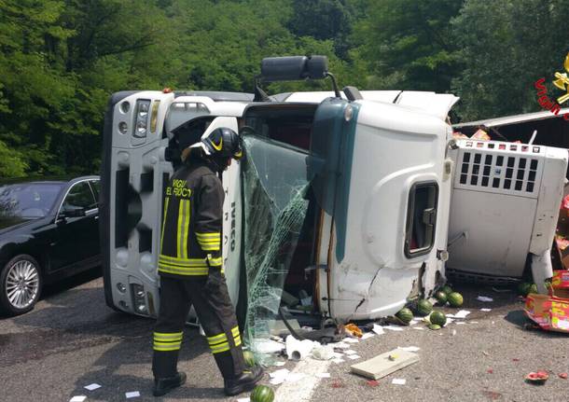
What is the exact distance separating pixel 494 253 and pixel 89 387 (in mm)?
4300

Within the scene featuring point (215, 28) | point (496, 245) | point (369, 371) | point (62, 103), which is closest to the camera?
point (369, 371)

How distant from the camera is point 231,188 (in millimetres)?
4504

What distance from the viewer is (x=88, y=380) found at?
14.0 ft

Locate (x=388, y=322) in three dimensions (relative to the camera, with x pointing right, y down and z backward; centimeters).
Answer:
(97, 113, -539)

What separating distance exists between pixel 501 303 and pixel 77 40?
54.6 feet

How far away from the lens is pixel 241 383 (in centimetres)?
396

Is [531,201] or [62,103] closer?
[531,201]

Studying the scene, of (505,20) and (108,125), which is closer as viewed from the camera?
(108,125)

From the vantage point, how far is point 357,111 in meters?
4.70

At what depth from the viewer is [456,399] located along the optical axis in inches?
152

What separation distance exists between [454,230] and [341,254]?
2.05 m

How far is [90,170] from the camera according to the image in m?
17.7

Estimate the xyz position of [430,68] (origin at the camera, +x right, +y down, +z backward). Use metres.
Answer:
(6.72, -6.09, -26.70)

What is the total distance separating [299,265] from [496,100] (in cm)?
1505

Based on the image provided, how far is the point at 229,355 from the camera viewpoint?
3.97 metres

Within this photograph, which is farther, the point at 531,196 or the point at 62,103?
the point at 62,103

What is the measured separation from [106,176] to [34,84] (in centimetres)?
1006

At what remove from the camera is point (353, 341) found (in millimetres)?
4898

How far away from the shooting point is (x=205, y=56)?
4103cm

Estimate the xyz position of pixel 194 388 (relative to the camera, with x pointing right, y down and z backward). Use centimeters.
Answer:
(-63, 132, -409)

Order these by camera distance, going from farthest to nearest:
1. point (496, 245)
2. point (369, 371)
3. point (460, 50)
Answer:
point (460, 50) → point (496, 245) → point (369, 371)

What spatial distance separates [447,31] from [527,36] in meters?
10.9
